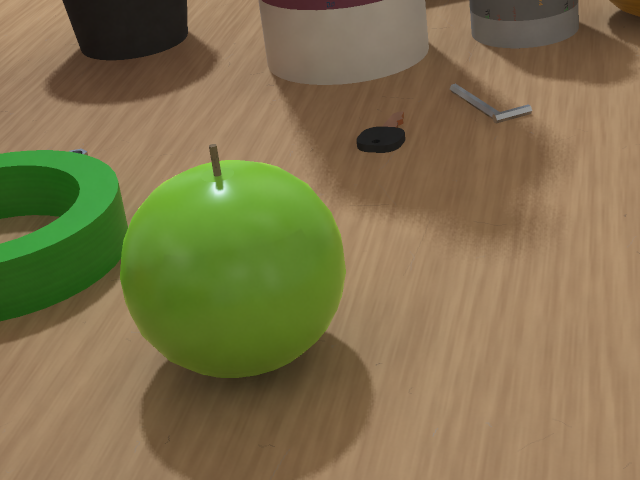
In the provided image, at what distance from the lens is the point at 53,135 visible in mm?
637

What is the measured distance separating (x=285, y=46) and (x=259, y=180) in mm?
267

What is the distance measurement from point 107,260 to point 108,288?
0.049 ft

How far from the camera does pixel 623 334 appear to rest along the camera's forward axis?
421mm

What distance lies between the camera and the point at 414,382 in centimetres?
41.0

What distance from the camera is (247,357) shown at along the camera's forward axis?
39.7 cm

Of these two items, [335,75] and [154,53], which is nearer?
[335,75]

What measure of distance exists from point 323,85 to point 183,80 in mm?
82

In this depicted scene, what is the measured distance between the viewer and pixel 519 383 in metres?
0.403

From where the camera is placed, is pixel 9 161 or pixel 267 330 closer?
pixel 267 330

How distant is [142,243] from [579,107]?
26.9 cm

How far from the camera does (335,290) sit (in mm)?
407

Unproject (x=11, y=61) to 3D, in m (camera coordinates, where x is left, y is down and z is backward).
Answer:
(0.181, -0.105, -0.748)

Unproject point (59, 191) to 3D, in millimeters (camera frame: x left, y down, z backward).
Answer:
(111, -21, -544)

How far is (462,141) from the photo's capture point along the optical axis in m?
0.572

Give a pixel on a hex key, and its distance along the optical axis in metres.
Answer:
(488,108), 0.592 metres

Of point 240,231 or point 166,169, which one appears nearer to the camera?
point 240,231

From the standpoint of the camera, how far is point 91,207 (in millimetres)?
499
